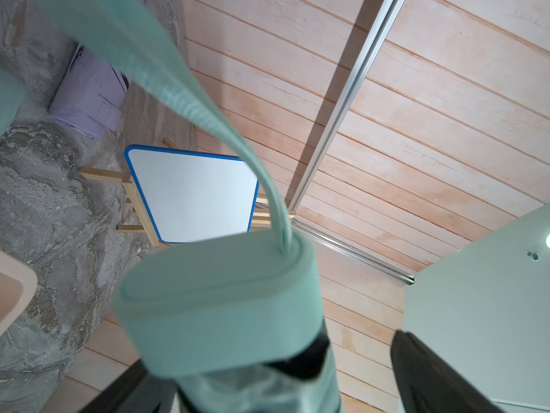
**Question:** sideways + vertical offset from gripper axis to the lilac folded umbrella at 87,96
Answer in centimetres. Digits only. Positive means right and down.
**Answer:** [-26.2, -7.7]

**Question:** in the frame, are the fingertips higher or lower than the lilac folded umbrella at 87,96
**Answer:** lower

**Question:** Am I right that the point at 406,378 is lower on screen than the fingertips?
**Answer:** yes

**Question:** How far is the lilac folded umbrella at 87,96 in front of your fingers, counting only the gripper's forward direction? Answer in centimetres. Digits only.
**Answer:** 27.4

